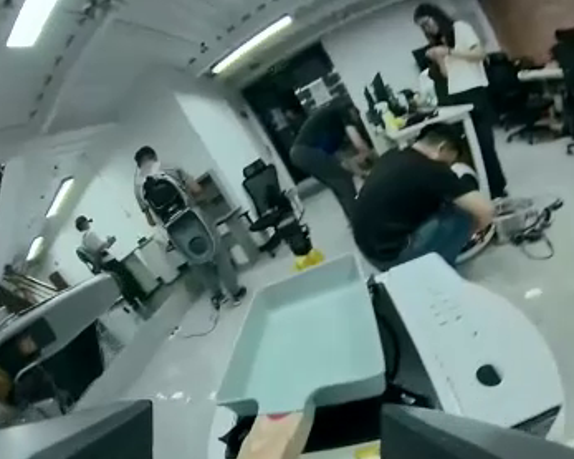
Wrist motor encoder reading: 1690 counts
how far away is the table at <445, 116> from the pan at <308, 338>
(in feet) A rough figure will do. Leave out the unit.
6

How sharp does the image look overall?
The image is somewhat blurry and lacks fine detail.

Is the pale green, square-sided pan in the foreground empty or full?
The pan is empty.

Looking at this photo, would you say the table at <445, 116> is nearer to the camera than the pan at <308, 338>?
No

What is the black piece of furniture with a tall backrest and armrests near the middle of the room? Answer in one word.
Chair

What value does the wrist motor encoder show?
1690 counts

